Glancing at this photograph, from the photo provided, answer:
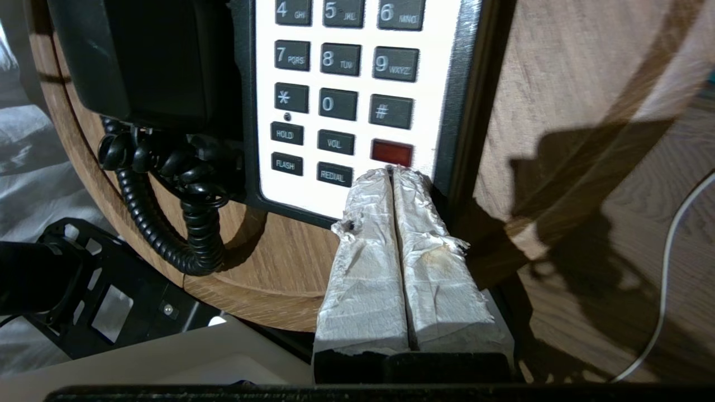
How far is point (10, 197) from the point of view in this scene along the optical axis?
47.2 centimetres

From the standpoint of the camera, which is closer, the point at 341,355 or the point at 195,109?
the point at 341,355

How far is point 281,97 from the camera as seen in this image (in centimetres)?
14.0

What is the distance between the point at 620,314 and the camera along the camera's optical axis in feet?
2.132

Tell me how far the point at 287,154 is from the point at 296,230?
2.36 inches

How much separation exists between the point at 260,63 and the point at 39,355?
2.372 ft

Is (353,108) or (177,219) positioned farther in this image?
(177,219)

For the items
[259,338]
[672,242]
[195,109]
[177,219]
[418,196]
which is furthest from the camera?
[672,242]

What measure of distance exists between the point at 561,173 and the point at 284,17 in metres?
0.119

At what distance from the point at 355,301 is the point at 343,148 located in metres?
0.070

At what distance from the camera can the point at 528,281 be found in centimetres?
71.4

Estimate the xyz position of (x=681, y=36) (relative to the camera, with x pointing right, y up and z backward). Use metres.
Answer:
(0.102, 0.053, -0.113)

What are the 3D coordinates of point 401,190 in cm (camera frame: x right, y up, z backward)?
(1.3, 0.3, -11.1)

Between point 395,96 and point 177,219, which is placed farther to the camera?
point 177,219

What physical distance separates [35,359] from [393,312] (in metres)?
0.772

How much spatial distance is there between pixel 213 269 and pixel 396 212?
13.3 centimetres

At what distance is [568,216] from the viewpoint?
132 mm

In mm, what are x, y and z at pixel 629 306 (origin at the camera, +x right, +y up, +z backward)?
(485, -189, -641)

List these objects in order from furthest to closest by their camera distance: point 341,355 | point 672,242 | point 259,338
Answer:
point 672,242, point 259,338, point 341,355

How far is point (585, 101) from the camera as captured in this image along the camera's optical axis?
13.1 cm

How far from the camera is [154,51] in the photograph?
122mm

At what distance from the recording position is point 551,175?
0.138m

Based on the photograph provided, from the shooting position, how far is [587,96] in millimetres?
130
